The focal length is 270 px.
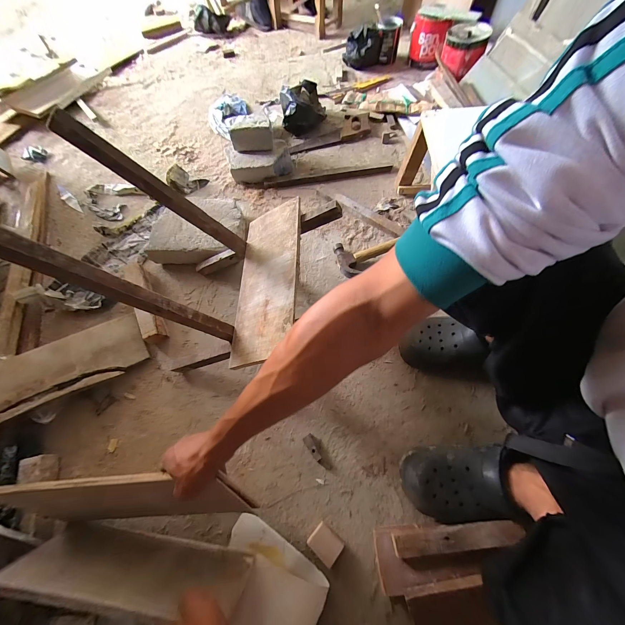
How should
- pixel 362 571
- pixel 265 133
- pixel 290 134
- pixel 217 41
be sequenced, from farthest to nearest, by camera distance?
1. pixel 217 41
2. pixel 290 134
3. pixel 265 133
4. pixel 362 571

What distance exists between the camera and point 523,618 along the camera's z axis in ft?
0.89

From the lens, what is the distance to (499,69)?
909 millimetres

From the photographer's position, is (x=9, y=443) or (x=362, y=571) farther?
(x=9, y=443)

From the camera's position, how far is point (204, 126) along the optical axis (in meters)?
1.03

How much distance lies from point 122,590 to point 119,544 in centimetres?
10.9

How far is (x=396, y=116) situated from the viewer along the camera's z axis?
1007 millimetres

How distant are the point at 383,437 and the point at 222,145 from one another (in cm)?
110.0

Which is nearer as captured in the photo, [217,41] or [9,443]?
[9,443]

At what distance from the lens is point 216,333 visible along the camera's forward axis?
0.51 m

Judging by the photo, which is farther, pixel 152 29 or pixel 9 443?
pixel 152 29

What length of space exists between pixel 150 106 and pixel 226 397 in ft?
4.15

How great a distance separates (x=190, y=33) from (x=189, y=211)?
60.32 inches

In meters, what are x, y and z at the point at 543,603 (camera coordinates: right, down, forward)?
(0.230, 0.289, 0.265)

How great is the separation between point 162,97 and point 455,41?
1.18 meters

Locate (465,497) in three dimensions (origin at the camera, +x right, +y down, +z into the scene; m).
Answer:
(0.257, 0.312, 0.449)

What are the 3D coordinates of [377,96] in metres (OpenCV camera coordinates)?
(0.262, -0.874, 1.079)

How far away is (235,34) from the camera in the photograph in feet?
4.60

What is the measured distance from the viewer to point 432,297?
20.6 cm

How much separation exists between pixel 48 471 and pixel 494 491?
841mm

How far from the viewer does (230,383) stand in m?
0.62

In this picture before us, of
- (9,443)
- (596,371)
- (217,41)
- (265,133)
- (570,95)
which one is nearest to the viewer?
(570,95)

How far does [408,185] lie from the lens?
2.766 ft
